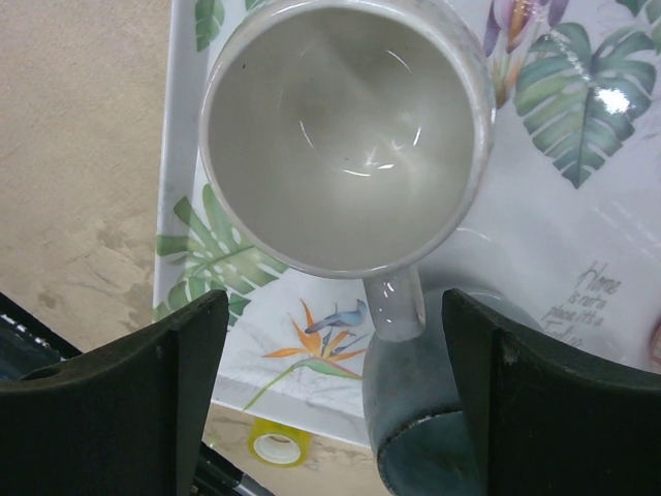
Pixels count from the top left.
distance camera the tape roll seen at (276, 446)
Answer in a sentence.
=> The camera is separated from the tape roll seen at (276, 446) by 0.319 m.
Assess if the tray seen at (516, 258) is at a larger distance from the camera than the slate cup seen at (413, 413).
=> yes
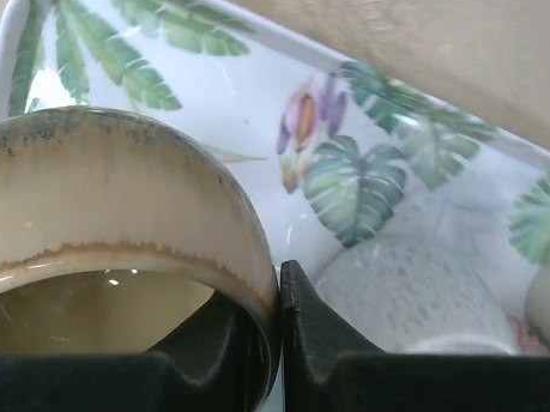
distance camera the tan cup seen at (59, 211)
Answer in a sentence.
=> The camera is separated from the tan cup seen at (59, 211) by 0.085 m.
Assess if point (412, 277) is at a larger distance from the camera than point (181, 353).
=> yes
